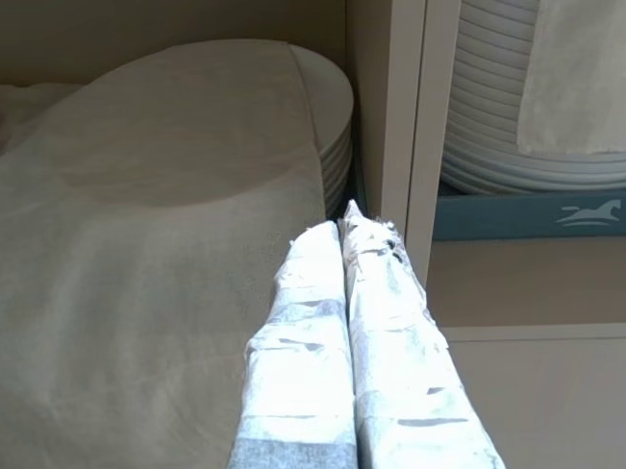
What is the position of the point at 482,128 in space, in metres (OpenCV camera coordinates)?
(0.117, -0.073, 0.439)

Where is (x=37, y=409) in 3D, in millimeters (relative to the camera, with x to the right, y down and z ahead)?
(-193, 122, 417)

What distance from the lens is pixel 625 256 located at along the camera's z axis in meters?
0.45

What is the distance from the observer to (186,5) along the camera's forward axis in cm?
60.3

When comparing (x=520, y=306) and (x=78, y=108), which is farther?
(x=78, y=108)

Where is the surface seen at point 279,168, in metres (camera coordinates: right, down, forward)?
(-0.022, -0.043, 0.408)

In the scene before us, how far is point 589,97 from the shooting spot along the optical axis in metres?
0.40

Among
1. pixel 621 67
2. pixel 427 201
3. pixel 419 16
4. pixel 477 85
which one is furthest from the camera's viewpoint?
pixel 477 85

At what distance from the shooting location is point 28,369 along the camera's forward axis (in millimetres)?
399

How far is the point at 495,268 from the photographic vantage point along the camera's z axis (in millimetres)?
446

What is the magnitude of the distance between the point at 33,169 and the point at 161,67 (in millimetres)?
160

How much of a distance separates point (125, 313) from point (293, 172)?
143 mm

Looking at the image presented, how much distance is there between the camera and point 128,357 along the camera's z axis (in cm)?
40.7

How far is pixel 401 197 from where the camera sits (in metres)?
0.33

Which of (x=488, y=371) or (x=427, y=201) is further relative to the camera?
(x=488, y=371)

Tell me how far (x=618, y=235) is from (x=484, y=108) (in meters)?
0.15

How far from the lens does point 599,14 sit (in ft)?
1.21

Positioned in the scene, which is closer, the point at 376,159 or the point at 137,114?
the point at 376,159

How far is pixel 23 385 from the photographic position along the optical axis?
404 mm

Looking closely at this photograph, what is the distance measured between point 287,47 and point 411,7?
0.29m

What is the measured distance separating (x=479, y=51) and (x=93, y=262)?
0.934ft

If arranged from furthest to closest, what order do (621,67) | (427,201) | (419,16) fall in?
(621,67) > (427,201) > (419,16)

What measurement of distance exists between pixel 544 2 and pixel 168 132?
26.7cm
